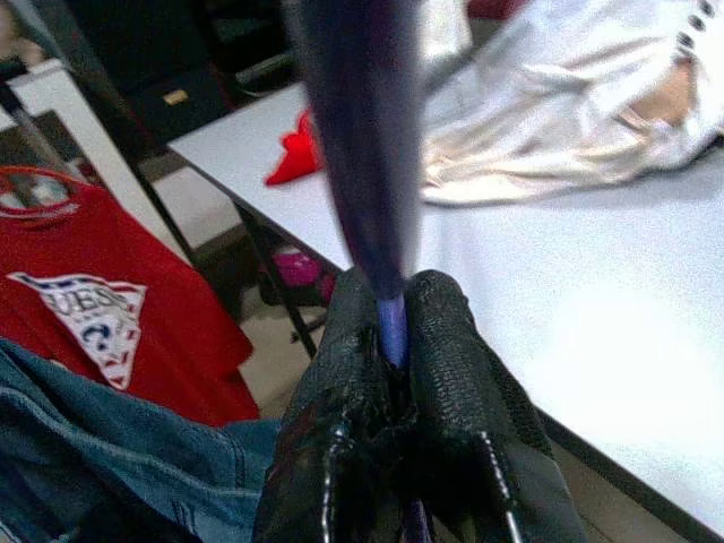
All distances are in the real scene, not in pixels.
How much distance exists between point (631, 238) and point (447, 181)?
0.454ft

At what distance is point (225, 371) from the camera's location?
2.272ft

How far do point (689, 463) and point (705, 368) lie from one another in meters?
0.050

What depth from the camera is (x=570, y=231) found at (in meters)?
0.293

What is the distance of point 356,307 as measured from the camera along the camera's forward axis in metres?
0.078

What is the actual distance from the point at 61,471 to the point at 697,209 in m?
0.394

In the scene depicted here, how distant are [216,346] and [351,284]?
24.12 inches

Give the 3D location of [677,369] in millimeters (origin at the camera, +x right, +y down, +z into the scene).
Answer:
(143, 48, 210)

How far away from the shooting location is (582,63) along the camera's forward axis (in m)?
0.305

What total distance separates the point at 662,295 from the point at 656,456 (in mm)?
94

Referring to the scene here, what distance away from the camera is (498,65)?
1.200 ft

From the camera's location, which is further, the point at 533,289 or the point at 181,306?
the point at 181,306

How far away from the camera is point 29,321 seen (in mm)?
623

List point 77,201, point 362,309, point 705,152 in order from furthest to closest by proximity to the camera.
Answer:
point 77,201 → point 705,152 → point 362,309

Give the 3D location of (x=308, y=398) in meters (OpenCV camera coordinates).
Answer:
(-0.008, 0.018, 0.062)

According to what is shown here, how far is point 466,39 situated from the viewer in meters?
0.396

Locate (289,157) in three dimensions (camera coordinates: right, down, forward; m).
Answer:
(-0.078, -0.111, 0.477)

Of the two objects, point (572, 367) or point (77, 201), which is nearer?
point (572, 367)

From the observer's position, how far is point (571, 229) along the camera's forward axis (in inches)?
11.57

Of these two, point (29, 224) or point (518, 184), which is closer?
point (518, 184)

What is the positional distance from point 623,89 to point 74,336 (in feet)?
2.367

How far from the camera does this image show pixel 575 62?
1.004 feet

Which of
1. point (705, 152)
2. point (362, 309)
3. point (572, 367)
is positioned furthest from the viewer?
point (705, 152)
